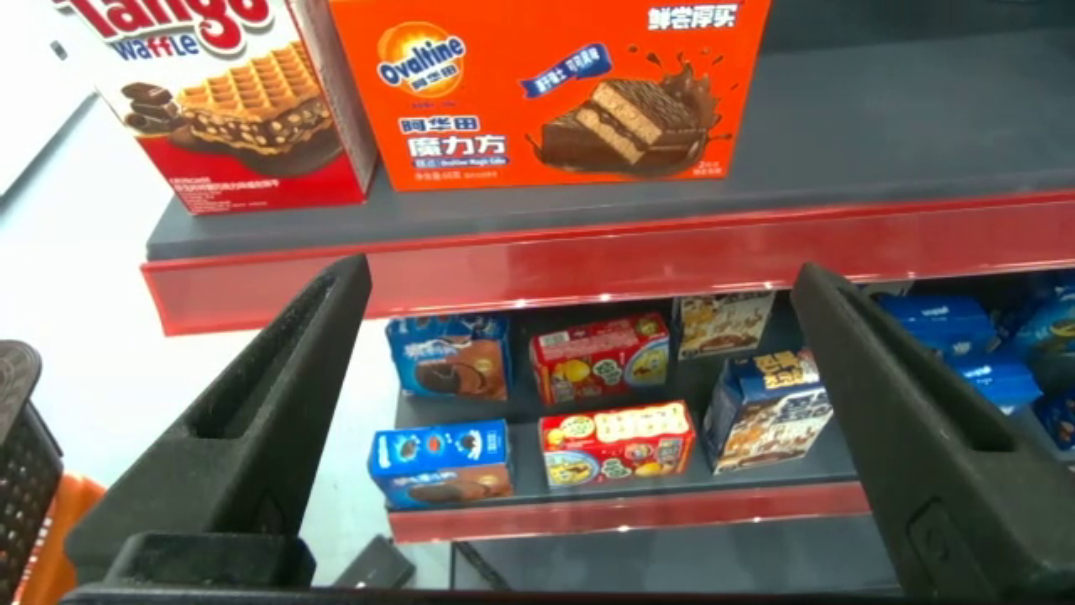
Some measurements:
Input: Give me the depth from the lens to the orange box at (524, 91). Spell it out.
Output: twenty-two centimetres
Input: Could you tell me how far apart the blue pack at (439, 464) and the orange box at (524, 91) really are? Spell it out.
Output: thirty-four centimetres
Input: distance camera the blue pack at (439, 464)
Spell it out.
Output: forty-seven centimetres
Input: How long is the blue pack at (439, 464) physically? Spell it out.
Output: twelve centimetres
